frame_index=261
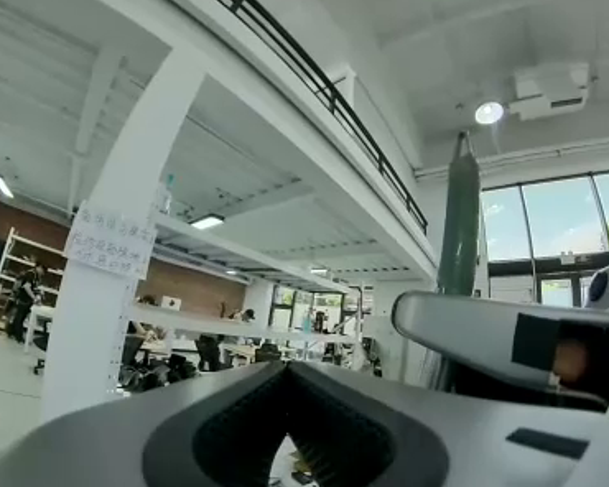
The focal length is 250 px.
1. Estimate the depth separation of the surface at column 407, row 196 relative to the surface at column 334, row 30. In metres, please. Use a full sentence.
The range offset of the surface at column 407, row 196 beyond the surface at column 334, row 30 is 1.38 m.
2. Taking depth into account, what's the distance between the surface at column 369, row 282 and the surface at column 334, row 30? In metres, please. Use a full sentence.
The straight-line distance between the surface at column 369, row 282 and the surface at column 334, row 30 is 5.15 m.
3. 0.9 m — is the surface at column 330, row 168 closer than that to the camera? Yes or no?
No
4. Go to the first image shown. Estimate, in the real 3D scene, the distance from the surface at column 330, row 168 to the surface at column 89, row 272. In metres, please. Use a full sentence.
The straight-line distance between the surface at column 330, row 168 and the surface at column 89, row 272 is 1.75 m.
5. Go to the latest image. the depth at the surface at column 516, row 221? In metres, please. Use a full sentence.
The image puts the surface at column 516, row 221 at a depth of 4.42 m.
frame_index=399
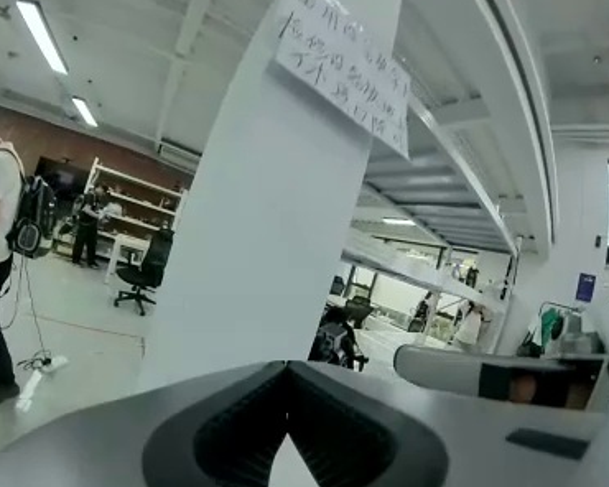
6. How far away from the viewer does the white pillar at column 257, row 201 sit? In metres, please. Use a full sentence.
Seen from the camera, the white pillar at column 257, row 201 lies at a depth of 0.30 m.
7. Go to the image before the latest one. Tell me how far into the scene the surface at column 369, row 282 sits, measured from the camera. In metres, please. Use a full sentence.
The depth of the surface at column 369, row 282 is 5.94 m.
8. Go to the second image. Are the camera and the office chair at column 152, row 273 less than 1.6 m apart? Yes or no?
No
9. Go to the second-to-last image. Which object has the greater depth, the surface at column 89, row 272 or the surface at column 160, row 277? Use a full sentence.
In terms of distance to the camera, between the surface at column 89, row 272 and the surface at column 160, row 277 the larger belongs to the surface at column 160, row 277.
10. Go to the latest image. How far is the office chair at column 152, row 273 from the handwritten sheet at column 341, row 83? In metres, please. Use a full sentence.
A string stretched from the office chair at column 152, row 273 to the handwritten sheet at column 341, row 83 would measure 3.62 m.
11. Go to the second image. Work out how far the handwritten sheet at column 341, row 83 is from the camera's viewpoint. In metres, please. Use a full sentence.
From the look of it, the handwritten sheet at column 341, row 83 is 0.33 m from the camera.
